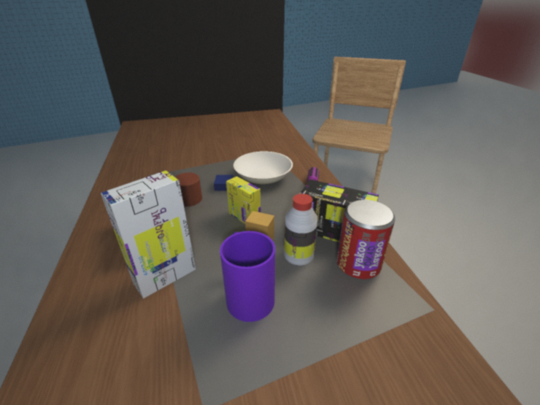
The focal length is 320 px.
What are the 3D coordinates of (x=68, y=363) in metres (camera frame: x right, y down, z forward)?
(-0.256, 0.204, 0.394)

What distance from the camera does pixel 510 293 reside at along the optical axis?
1.503 meters

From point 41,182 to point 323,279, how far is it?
2.651 metres

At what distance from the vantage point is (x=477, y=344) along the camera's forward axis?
4.229ft

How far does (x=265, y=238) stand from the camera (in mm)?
435

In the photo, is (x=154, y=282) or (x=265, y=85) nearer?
(x=154, y=282)

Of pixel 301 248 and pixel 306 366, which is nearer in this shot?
pixel 306 366

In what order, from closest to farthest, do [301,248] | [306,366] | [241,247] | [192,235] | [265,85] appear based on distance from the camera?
1. [306,366]
2. [241,247]
3. [301,248]
4. [192,235]
5. [265,85]

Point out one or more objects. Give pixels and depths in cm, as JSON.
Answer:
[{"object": "block", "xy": [221, 182], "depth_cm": 72.8}, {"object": "cylinder", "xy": [190, 188], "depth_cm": 66.0}, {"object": "bottle", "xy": [300, 230], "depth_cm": 49.5}, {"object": "bowl", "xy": [263, 167], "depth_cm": 82.2}]

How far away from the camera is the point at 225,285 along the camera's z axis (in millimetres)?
426

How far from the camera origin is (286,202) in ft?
2.282

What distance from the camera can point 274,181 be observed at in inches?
28.86

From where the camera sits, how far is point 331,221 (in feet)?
1.860

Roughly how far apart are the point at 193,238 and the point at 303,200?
0.766ft

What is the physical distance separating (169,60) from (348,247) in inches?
36.22

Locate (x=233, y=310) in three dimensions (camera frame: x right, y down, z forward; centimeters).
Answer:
(-5.1, 15.2, 44.1)

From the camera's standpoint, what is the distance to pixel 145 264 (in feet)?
1.485

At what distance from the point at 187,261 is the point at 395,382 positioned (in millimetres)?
333
